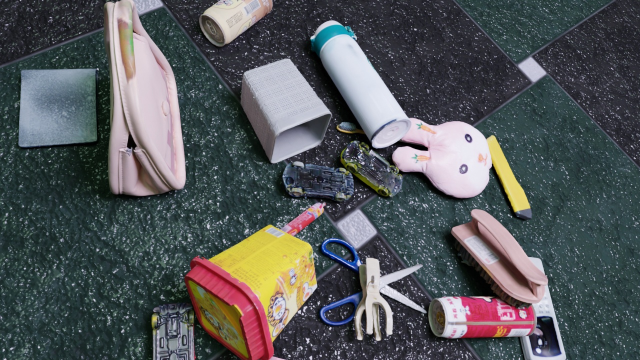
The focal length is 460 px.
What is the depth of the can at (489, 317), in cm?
61.9
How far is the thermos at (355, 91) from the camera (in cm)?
71.6
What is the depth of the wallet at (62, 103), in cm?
62.7
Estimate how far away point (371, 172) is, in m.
0.671
